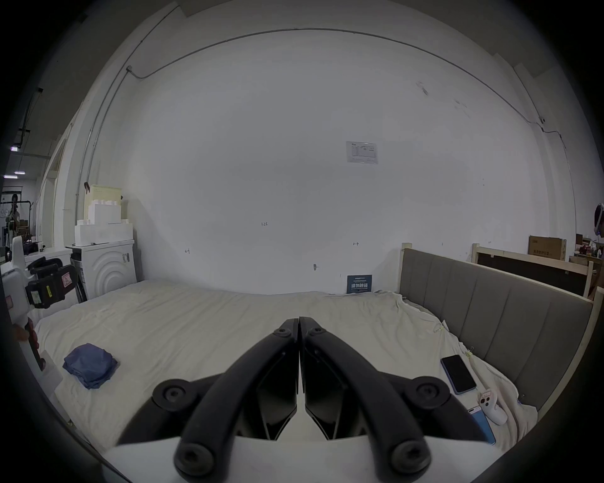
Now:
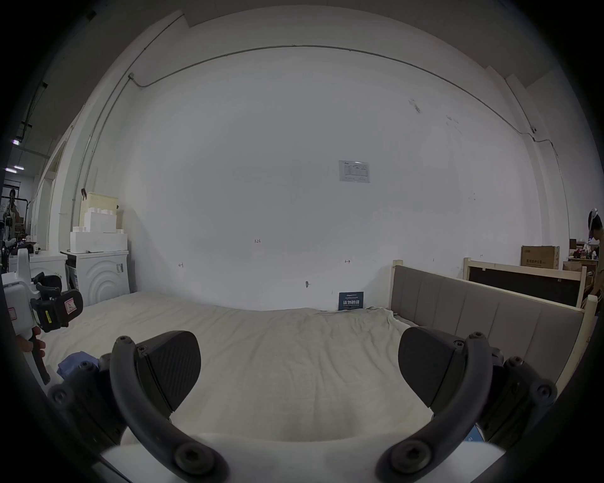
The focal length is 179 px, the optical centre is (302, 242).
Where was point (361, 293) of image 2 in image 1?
[370, 277]
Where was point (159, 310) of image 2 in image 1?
[166, 297]
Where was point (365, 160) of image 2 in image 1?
[373, 141]
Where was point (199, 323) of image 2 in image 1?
[206, 308]
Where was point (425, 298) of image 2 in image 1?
[435, 282]
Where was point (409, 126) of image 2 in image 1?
[417, 108]
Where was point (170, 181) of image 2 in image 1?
[173, 168]
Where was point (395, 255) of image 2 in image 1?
[404, 238]
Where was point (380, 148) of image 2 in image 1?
[388, 129]
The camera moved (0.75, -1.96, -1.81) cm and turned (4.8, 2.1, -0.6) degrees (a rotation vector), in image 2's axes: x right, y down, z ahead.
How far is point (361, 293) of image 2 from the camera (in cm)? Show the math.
Same point in image 1: (370, 277)
Lens distortion: small
Corrected for the turn = (370, 277) rotated by (-4.8, -2.1, 0.6) degrees = (363, 293)
Disparity in x = 363 - 361 = 2 px, too small to triangulate
Depth ≈ 117.7 cm
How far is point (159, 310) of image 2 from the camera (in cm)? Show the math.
Same point in image 1: (166, 297)
Lens distortion: too large to triangulate
Depth ≈ 83.7 cm
